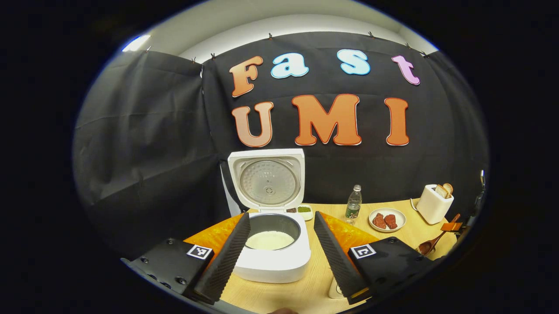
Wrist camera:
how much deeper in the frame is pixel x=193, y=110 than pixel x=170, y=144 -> Something like 21.5 cm.
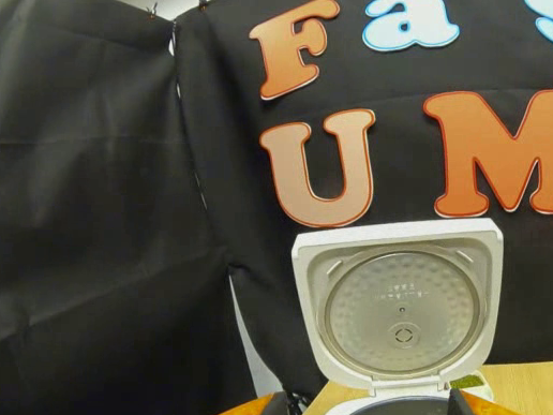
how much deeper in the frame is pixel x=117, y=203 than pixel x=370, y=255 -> Something like 44.5 cm.
